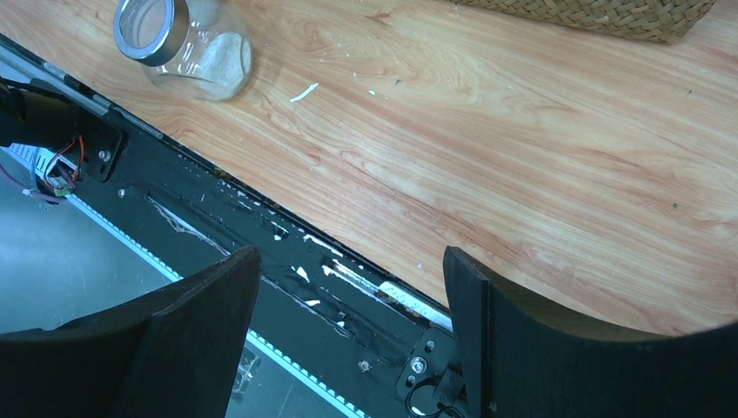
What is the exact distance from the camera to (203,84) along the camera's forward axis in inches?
13.90

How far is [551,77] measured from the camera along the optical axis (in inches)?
11.65

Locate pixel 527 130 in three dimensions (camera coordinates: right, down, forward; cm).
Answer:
(13.1, -6.2, 30.0)

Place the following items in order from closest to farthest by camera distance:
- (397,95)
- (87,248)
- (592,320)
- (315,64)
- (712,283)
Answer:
(592,320), (712,283), (397,95), (315,64), (87,248)

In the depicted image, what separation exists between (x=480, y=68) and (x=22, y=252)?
633 millimetres

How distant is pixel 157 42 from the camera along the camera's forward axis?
299 mm

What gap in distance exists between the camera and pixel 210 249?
0.40 meters

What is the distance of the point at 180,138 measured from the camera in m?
0.42

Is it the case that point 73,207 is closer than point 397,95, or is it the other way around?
point 397,95

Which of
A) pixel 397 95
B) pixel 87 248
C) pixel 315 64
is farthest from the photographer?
pixel 87 248

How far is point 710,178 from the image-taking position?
25.8cm

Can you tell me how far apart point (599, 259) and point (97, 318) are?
0.31 m

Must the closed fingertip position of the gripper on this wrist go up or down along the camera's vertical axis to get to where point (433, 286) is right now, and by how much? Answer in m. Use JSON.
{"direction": "down", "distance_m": 0.048}

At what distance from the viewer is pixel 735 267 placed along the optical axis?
9.92 inches

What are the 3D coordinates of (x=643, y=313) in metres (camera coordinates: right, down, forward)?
(0.201, 0.078, 0.268)

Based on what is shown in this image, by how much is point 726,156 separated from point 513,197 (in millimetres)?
140

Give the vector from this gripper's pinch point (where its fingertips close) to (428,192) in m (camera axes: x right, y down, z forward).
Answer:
(0.061, -0.032, 0.177)

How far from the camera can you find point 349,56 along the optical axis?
1.171ft

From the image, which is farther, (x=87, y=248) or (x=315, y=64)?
(x=87, y=248)

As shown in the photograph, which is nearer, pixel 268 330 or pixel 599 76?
pixel 599 76

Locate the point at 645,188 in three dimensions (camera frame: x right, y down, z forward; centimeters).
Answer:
(20.5, -1.3, 27.1)

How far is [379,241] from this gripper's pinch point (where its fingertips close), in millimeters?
191

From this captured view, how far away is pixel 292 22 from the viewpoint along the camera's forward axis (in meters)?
0.38

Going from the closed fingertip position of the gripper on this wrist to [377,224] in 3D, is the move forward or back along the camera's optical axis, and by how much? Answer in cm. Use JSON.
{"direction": "forward", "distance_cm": 19.1}

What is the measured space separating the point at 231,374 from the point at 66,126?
490 millimetres

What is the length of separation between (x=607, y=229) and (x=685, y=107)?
0.331 ft

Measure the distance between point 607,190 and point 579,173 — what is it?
2.3cm
